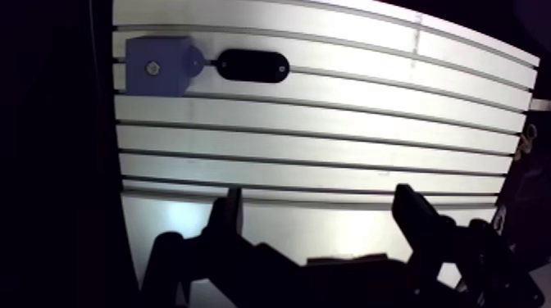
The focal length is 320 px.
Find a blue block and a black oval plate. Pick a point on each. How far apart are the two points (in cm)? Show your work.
Blue block: pixel (157, 68), depth ≈ 36.8 cm
Black oval plate: pixel (249, 65), depth ≈ 42.9 cm
Gap across the image ≈ 11.4 cm
Depth gap = 42.9 - 36.8 = 6.1 cm
Straight-line distance = sqrt(gap across the image^2 + depth gap^2) = sqrt(11.4^2 + 6.1^2) = 12.9 cm
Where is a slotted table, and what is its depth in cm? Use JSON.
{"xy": [328, 139], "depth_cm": 49.9}
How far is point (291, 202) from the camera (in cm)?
54.4
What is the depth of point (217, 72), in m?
0.444
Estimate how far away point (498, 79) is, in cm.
46.6
